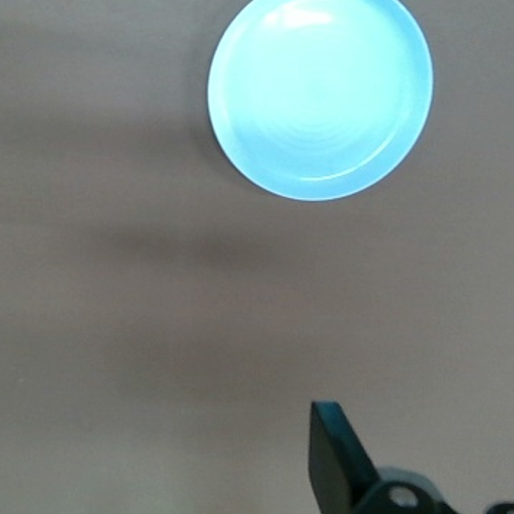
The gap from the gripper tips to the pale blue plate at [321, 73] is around 38 centimeters.
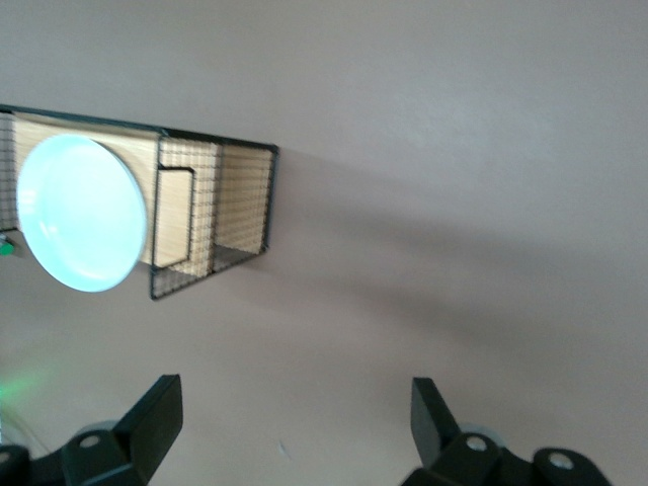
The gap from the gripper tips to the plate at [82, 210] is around 43 centimeters.
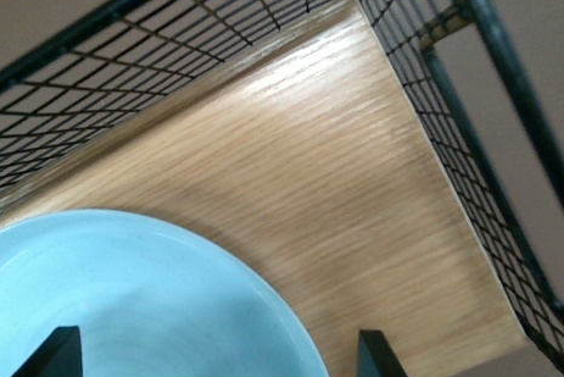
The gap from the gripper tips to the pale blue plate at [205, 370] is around 4 centimeters.
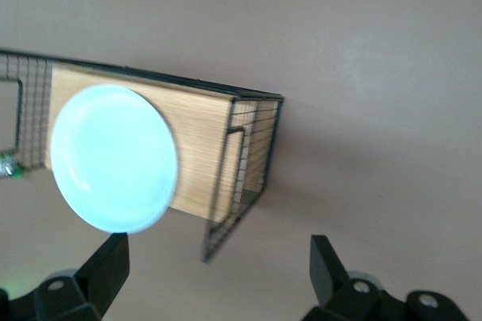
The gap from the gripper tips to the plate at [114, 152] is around 28 centimeters.
